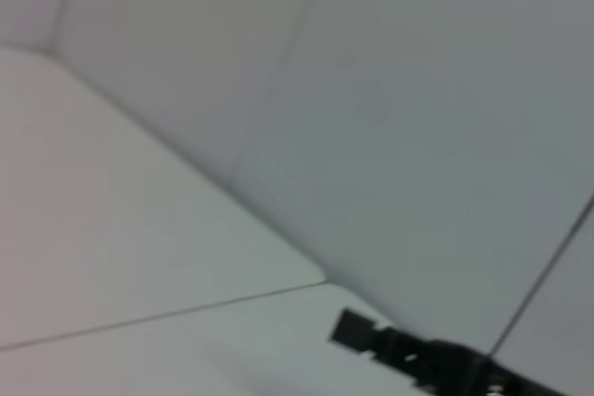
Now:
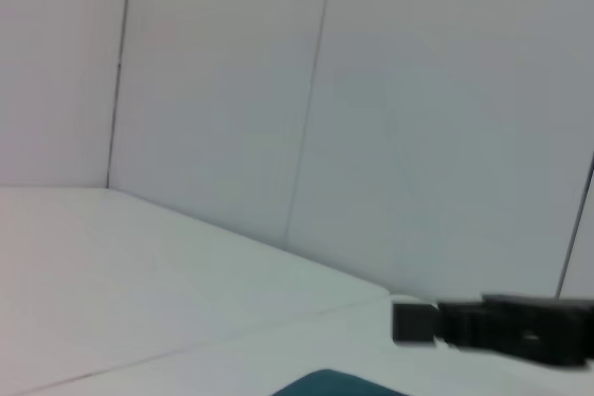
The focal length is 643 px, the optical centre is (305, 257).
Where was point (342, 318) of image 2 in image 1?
[257, 312]
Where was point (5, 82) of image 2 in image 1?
out of view
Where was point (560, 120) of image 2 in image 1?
[570, 142]
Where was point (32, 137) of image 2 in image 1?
out of view
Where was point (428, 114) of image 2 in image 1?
[423, 87]
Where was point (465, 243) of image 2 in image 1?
[423, 247]
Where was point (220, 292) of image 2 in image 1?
[121, 248]
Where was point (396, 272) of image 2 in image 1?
[340, 255]
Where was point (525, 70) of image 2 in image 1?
[549, 69]
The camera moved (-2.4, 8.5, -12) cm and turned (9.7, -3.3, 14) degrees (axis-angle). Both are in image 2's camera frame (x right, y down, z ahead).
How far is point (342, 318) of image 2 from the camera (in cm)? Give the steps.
Match in image 1: (257, 312)
Lens distortion: small
Corrected for the turn = (257, 312) rotated by (-9.7, 3.3, -14) degrees = (322, 429)
Disparity in y = 429 − 318 = 111 px
Pixels from centre = 429 − 257 = 172 px
Depth = (focal length × move down − pixels from centre × move ahead) ÷ disparity = (643 × 8.5 − 172 × (-12)) ÷ 111 = (5465.5 − (-2064)) ÷ 111 = 7529.5 ÷ 111 = 67.8 cm
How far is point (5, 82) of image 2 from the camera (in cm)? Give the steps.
Match in image 1: out of view, so can't triangulate
Depth ≈ 94.6 cm
